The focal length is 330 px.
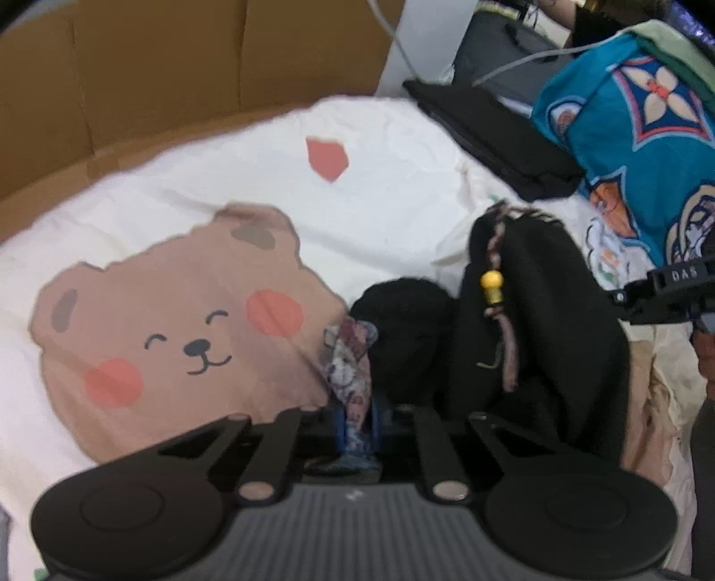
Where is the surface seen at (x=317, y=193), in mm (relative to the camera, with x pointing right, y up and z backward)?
(-34, 111, -289)

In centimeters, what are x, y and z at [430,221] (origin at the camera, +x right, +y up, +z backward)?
(7.2, 9.0, -30.3)

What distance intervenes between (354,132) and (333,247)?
0.205m

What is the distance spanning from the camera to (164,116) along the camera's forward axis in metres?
0.317

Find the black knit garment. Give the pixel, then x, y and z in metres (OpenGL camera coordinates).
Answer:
[527, 322], at (0.090, -0.004, -0.156)

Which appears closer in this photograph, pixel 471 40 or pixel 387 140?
pixel 387 140

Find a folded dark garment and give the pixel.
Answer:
(495, 139)

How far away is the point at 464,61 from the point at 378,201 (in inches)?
32.39

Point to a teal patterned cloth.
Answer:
[626,134]

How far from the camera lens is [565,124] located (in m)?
0.448

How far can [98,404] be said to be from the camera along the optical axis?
0.146 meters

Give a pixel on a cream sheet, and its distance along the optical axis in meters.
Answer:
[393,148], 0.368 meters

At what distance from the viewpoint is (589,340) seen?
14.2 centimetres

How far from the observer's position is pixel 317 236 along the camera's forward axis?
0.842 ft

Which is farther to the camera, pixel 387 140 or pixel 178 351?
pixel 387 140

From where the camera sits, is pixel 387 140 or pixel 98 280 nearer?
pixel 98 280

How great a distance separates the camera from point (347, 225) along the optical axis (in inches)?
10.71

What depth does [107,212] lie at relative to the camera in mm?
218

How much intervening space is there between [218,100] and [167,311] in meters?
0.328

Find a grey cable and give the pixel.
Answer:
(514,64)

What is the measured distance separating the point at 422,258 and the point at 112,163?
37.1 centimetres

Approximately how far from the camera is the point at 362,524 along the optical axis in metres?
0.048
